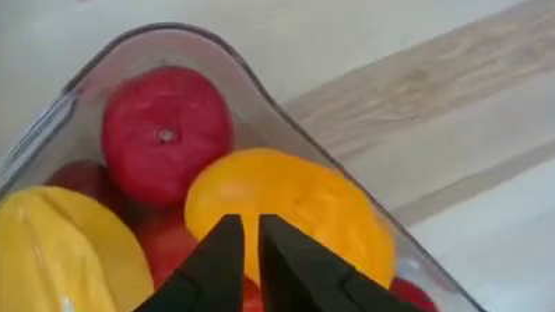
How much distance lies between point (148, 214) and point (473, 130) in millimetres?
205

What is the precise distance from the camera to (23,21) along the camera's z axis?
219 millimetres

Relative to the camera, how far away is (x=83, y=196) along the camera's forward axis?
0.591 feet

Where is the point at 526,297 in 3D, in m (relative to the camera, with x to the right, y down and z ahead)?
(0.168, 0.097, 0.336)

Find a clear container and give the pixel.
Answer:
(245, 81)

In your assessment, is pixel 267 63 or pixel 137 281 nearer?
pixel 137 281

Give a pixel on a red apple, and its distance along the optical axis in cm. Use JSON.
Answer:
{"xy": [164, 133], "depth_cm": 18.9}

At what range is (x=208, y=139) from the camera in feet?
0.64

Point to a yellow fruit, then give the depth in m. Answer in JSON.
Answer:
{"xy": [49, 265], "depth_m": 0.157}

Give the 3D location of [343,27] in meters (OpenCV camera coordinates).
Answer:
(0.036, -0.072, 0.262)

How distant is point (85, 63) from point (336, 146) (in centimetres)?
15.0

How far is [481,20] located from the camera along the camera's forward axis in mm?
282

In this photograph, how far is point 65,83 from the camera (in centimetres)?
23.1

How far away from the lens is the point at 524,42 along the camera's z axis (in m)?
0.29

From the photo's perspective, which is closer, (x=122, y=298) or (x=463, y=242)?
(x=122, y=298)

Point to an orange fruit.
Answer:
(288, 214)

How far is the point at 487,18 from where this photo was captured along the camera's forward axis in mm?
283

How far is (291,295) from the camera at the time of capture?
0.08 metres

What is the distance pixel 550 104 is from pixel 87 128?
281 millimetres

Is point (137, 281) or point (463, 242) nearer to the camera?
point (137, 281)

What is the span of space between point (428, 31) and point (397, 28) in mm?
19
